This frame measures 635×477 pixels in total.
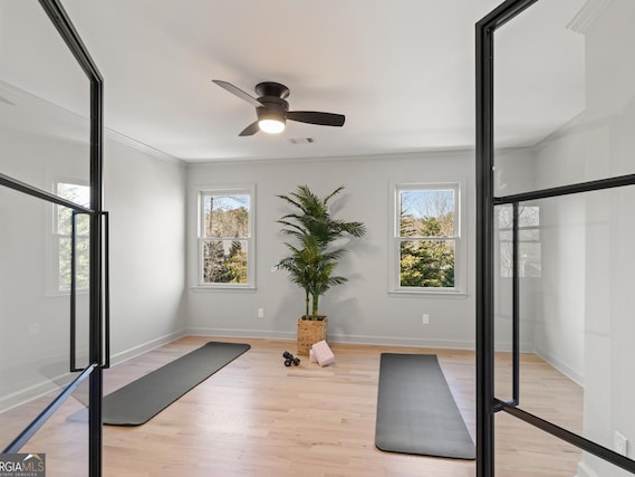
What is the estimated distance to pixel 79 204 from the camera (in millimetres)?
1448

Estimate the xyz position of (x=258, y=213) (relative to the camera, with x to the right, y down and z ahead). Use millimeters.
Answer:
(-864, -362, 5309)

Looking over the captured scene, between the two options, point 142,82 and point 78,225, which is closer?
point 78,225

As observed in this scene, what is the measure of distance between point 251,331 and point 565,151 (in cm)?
488

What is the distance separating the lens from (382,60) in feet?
7.84

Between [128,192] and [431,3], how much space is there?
3820mm

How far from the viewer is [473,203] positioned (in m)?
4.61

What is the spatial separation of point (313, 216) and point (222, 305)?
1.99 meters

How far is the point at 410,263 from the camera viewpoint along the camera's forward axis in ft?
16.1

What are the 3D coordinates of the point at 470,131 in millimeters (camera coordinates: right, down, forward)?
(1665, -1164, 3819)

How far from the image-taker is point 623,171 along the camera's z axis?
83cm

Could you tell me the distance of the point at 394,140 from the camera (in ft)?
13.8

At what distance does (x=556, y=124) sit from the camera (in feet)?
3.22

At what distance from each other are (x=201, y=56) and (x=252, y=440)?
2599mm

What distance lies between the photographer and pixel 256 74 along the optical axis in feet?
8.56

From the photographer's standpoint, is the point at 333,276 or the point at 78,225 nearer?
the point at 78,225

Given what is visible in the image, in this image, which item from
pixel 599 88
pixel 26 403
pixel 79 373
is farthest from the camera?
pixel 79 373

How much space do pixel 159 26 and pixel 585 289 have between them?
239 cm

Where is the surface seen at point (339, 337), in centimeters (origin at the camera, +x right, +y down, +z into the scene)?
(32, 139, 500)

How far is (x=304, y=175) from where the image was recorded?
5.13 m

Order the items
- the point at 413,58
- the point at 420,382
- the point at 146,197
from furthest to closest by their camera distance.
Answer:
the point at 146,197 → the point at 420,382 → the point at 413,58

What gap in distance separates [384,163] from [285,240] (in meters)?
1.78
